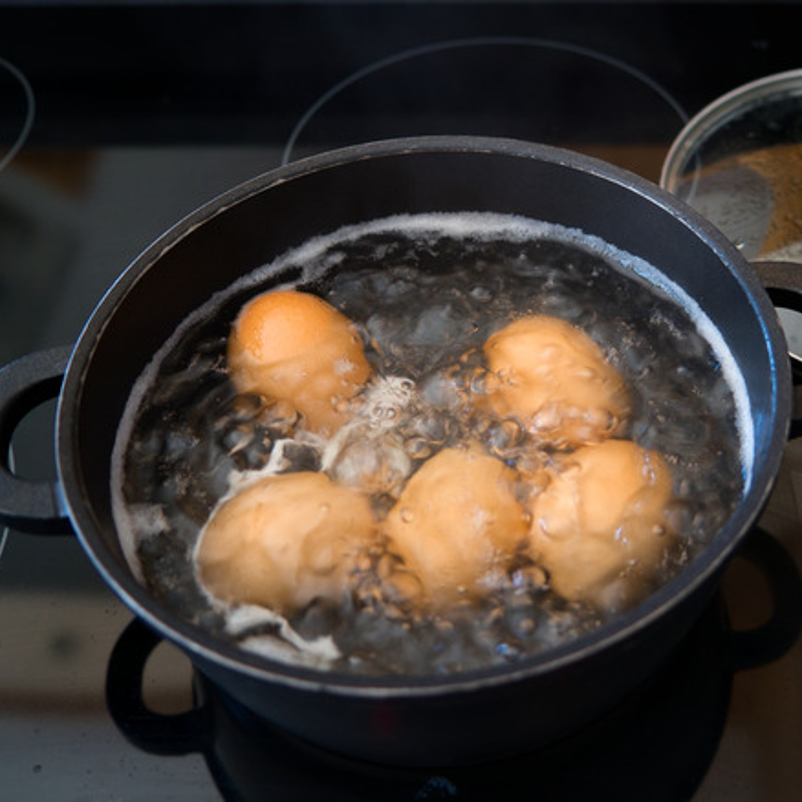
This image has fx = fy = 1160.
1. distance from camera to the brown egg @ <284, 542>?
355 millimeters
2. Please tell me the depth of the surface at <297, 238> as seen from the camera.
425 millimeters
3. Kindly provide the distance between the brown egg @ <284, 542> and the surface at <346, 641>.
36 millimeters
